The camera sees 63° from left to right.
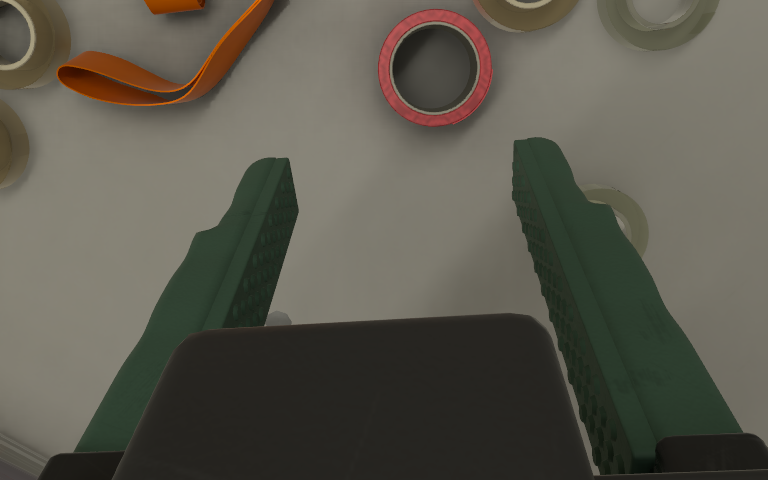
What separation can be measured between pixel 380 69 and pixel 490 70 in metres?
0.04

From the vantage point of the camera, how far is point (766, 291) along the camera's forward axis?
0.28 meters

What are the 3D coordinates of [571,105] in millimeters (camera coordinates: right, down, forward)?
(79, -56, 261)

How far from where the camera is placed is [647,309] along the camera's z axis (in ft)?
0.32

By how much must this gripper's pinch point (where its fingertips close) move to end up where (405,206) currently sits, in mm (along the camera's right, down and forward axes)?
(5, 2, 106)

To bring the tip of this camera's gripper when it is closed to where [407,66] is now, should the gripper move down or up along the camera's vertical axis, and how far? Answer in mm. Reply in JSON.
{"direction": "up", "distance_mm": 55}

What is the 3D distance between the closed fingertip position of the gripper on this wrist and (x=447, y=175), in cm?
10.5

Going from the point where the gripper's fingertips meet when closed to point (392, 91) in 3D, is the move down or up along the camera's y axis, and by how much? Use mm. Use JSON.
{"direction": "up", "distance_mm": 40}

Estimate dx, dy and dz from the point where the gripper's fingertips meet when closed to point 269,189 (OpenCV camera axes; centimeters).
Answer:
(-3.2, 0.5, -1.9)

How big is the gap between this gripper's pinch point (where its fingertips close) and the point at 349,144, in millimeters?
104

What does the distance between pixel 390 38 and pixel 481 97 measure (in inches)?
1.61

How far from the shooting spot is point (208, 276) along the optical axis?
0.12 meters

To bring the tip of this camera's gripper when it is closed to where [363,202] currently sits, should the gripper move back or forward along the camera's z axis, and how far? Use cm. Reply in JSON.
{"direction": "forward", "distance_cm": 10.6}

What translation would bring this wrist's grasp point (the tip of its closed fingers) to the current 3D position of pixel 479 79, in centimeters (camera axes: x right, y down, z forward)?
(3.1, -4.4, 6.8)

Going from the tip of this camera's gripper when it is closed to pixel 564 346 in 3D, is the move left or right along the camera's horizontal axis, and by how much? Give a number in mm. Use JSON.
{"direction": "right", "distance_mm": 27}

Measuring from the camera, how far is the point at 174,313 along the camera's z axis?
10.9 centimetres

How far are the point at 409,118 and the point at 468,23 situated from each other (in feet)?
0.13

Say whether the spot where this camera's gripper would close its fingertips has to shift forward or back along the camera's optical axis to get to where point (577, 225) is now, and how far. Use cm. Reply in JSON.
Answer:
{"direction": "back", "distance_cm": 4.7}

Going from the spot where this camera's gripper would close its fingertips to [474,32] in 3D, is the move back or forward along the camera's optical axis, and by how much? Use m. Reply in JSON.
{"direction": "forward", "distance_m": 0.064}

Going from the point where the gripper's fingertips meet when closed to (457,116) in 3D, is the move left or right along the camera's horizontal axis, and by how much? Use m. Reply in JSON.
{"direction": "right", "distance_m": 0.023}
